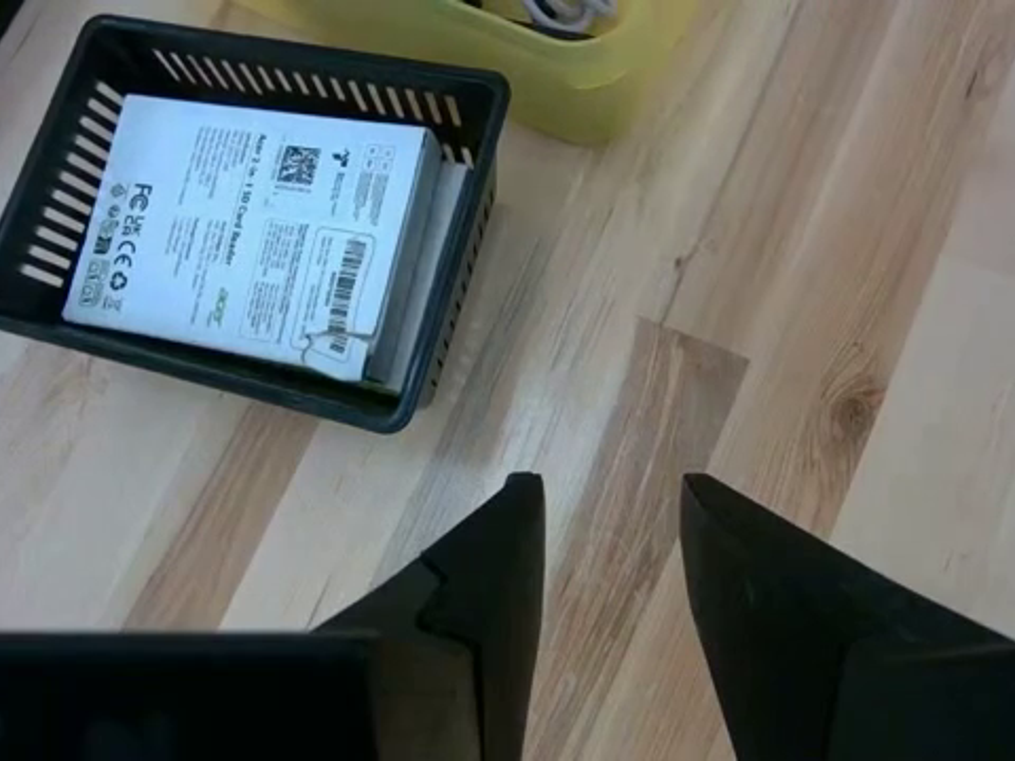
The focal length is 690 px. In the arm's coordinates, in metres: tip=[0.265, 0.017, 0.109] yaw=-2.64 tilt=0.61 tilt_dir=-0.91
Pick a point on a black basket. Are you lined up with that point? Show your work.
Black basket: pixel (138, 56)
Where the gripper would land if lowered straight down: (626, 536)
Gap right in the picture: about -0.167 m
Gap up in the picture: about 0.163 m
Picture right, in the arm's axes = (cos(yaw), sin(yaw)) = (cos(-2.64), sin(-2.64)) = (-0.877, -0.481)
Picture up, in the arm's axes = (-sin(yaw), cos(yaw)) = (0.481, -0.877)
Move = gap right * picture right + gap up * picture up = -0.167 * (-0.877, -0.481) + 0.163 * (0.481, -0.877) = (0.225, -0.063) m
Goal = tip + move = (0.265, 0.017) + (0.225, -0.063) = (0.490, -0.046) m
Length of the move = sqrt(0.225^2 + (-0.063)^2) = 0.234 m
Lined up (within 0.02 m)? 0.234 >= 0.02, so no
